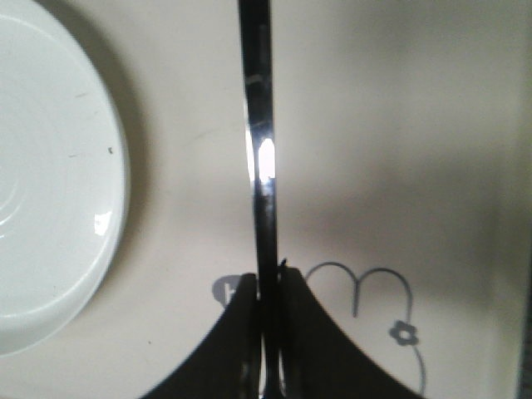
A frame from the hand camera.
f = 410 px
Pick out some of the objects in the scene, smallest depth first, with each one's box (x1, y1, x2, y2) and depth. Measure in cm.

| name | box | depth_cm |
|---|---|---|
| white plate | [0, 0, 532, 399] | 17.5 |
| white plate | [0, 0, 127, 355] | 20.4 |

